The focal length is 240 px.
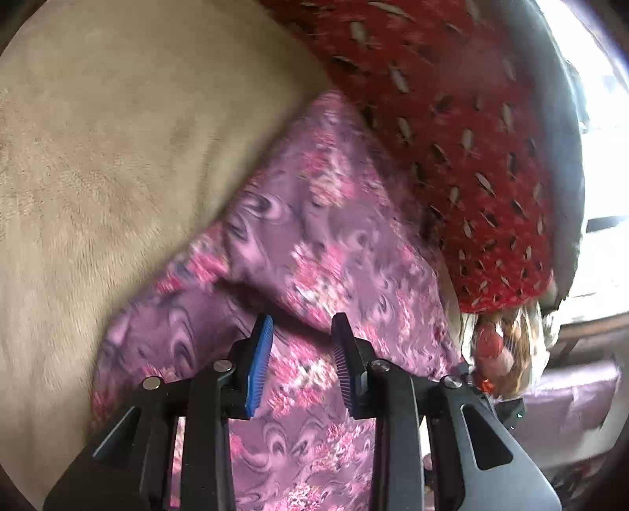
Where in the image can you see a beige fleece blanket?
(98,156)

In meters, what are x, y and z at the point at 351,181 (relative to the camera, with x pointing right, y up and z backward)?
(0.040, 0.064, -0.195)

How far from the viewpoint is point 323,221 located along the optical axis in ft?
0.540

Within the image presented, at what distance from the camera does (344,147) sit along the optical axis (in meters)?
0.192

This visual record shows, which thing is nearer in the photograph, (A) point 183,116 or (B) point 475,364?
(A) point 183,116

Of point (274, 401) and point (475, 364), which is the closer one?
point (274, 401)

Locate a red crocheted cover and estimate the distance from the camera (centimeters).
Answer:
[452,118], 26.9 centimeters

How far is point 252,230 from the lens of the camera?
0.412ft

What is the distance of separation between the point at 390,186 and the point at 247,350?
0.244 m

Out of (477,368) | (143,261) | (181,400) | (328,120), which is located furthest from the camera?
(477,368)

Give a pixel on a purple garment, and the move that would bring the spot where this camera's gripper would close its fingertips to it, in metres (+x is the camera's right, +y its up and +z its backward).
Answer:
[325, 236], offset (0.015, 0.049, -0.035)

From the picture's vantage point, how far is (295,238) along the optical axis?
0.147 m

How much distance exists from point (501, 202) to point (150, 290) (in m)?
0.507

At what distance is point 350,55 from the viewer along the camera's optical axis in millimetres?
250

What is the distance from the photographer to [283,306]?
135mm

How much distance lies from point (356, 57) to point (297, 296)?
333 mm

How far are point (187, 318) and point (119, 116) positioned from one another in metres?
0.118

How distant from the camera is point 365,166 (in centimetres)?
21.8

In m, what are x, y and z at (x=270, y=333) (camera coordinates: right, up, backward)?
(-0.017, -0.038, -0.116)

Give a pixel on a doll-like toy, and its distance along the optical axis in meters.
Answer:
(500,353), 0.664 meters

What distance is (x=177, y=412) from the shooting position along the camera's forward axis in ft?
0.198
